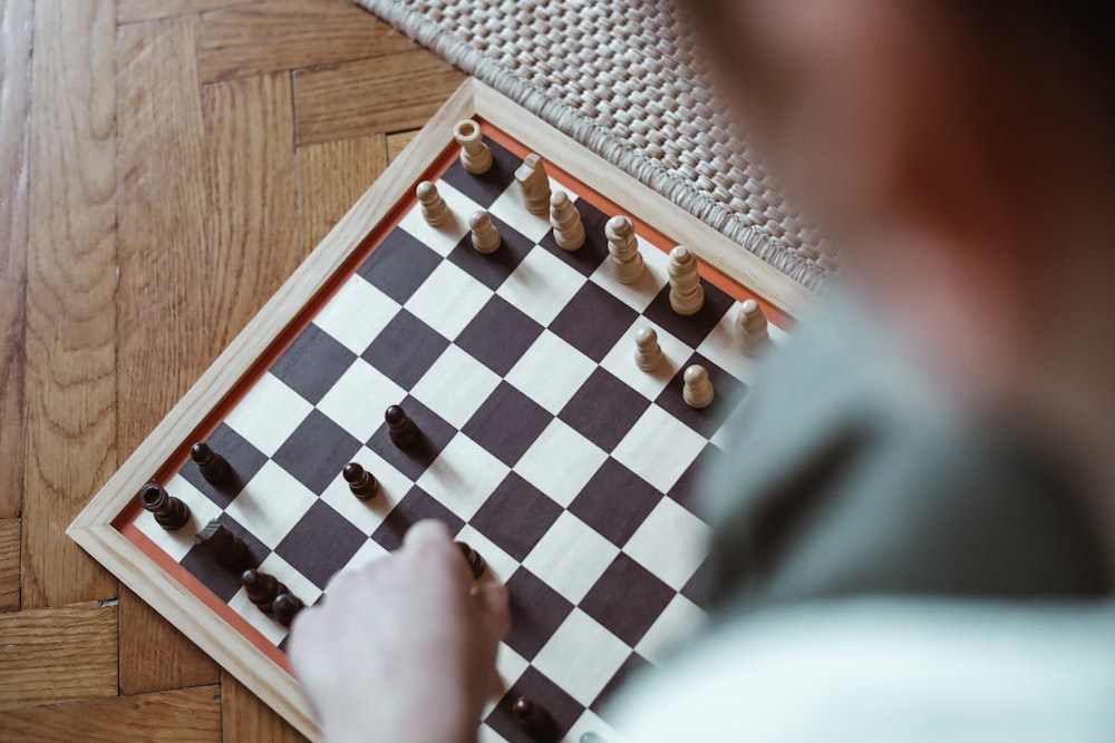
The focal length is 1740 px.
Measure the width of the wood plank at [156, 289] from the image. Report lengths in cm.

~4.6cm.

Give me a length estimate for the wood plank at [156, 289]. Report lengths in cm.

~37.0cm.

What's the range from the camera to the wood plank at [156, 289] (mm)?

~959mm.

